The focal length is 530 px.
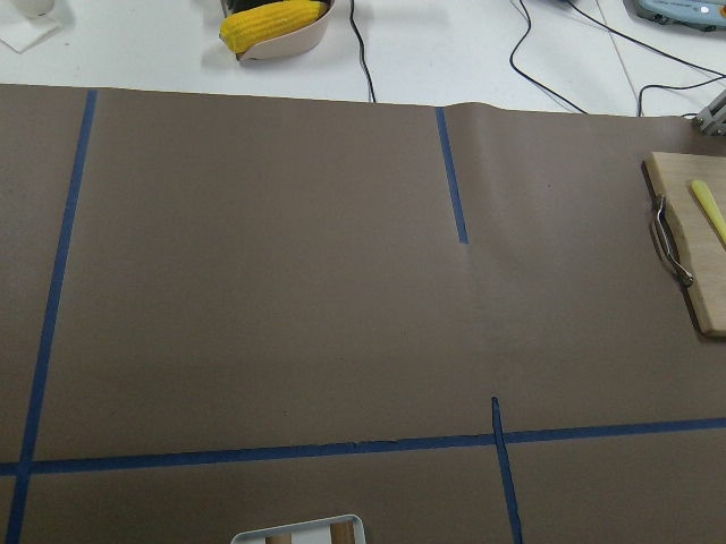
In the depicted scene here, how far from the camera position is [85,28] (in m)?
0.748

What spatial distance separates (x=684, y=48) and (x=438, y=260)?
77.4 cm

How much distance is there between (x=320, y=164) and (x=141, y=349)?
0.881 ft

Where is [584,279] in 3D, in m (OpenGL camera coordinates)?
(0.242, -0.005, -0.578)

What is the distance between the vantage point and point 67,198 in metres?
0.521

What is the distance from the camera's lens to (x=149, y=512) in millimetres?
417

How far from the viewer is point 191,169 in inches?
22.00

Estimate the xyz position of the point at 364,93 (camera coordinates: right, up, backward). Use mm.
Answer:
(2, 271, -786)

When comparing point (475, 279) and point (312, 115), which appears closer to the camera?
point (475, 279)

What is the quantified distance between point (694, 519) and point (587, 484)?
0.107m

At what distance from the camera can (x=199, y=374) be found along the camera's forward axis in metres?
0.469

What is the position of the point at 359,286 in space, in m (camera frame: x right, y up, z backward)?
(-0.005, -0.011, -0.531)

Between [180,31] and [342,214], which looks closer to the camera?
[342,214]

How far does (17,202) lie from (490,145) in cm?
51.4

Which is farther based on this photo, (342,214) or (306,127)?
(306,127)

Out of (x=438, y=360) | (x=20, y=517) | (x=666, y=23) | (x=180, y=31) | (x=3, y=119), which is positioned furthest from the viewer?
(x=666, y=23)

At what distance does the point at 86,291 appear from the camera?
1.588 ft

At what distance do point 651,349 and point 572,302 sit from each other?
9.5cm

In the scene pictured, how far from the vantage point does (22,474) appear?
414 millimetres

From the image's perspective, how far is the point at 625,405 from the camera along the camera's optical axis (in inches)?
20.54

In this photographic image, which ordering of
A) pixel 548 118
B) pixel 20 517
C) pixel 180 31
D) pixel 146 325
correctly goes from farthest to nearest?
pixel 180 31, pixel 548 118, pixel 146 325, pixel 20 517

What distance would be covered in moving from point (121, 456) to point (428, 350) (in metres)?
0.283

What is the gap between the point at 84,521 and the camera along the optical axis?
1.335ft
